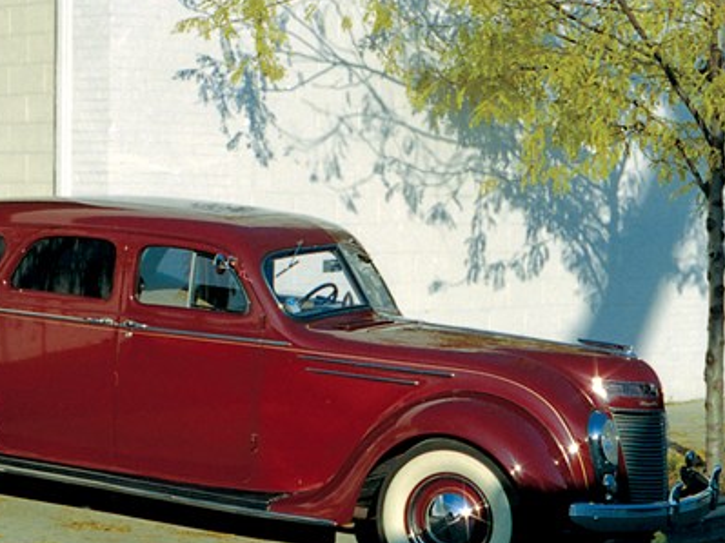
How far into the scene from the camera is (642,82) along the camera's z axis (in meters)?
11.4

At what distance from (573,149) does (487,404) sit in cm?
351

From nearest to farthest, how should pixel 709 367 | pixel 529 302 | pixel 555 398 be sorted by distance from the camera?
1. pixel 555 398
2. pixel 709 367
3. pixel 529 302

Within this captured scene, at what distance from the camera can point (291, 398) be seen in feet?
29.0

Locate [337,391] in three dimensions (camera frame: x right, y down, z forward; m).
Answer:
(-0.13, 0.61, 8.77)

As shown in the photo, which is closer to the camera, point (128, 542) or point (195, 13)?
point (128, 542)

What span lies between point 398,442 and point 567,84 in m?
3.35

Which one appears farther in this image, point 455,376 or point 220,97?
point 220,97

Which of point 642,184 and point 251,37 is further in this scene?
point 642,184

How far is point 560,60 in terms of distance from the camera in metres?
11.0

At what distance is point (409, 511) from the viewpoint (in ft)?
28.2

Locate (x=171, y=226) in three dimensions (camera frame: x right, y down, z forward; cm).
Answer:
(-104, -25, 940)

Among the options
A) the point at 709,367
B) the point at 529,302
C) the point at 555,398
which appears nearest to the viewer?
the point at 555,398

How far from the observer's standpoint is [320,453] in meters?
8.78

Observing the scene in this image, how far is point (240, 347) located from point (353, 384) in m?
0.67

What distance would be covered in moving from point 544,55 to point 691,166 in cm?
127

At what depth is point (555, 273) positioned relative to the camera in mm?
15658

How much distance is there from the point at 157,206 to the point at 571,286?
6704 mm

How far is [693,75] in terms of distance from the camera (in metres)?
11.2

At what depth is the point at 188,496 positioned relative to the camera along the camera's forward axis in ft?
29.4

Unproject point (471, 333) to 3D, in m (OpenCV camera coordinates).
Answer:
(0.60, 0.34, 9.51)

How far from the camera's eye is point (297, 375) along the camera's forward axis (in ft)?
29.1

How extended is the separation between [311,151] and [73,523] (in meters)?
4.72
